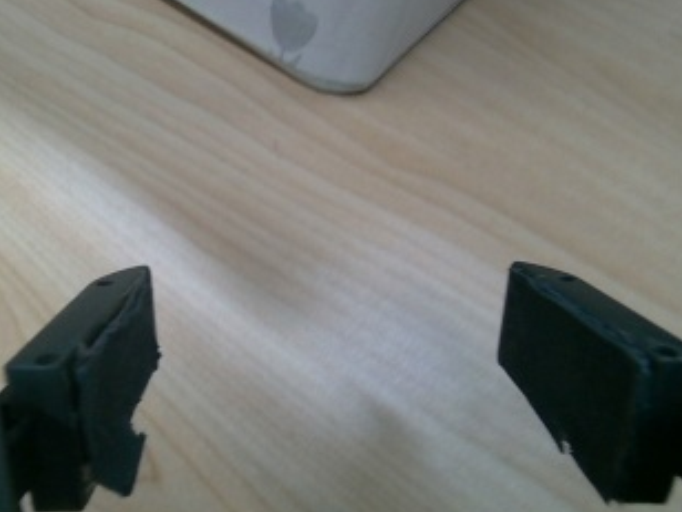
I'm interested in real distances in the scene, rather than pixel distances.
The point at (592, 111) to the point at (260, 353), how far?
about 6.7 in
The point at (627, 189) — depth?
about 7.5 in
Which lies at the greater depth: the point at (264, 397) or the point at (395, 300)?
the point at (395, 300)
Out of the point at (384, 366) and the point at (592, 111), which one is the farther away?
the point at (592, 111)
